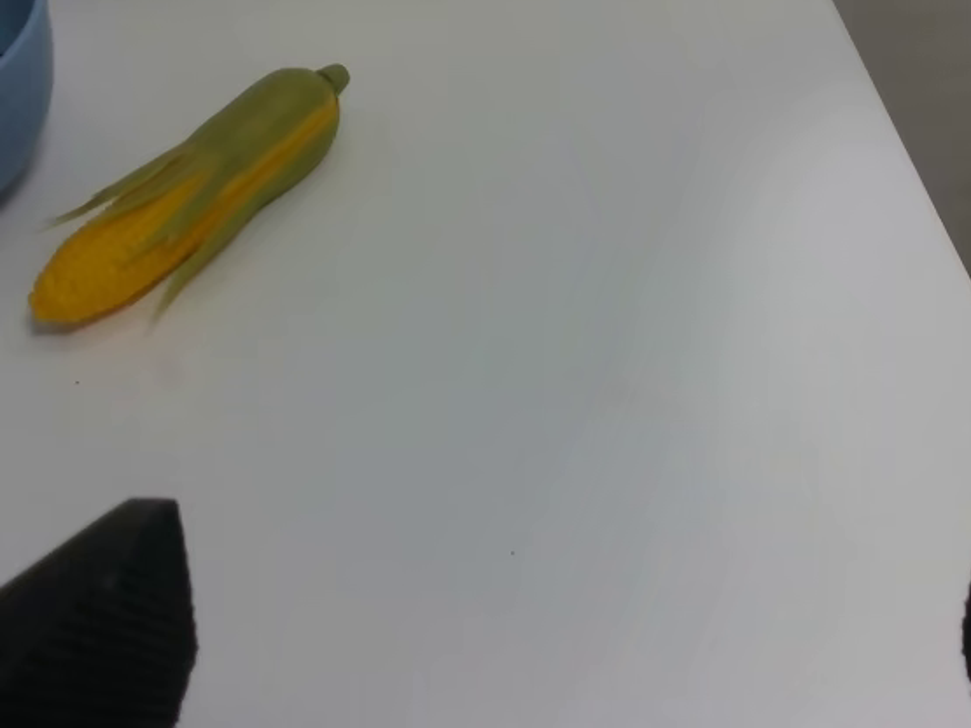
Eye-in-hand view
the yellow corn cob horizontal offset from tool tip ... 0.174m left
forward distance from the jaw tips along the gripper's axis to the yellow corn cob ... 0.366m
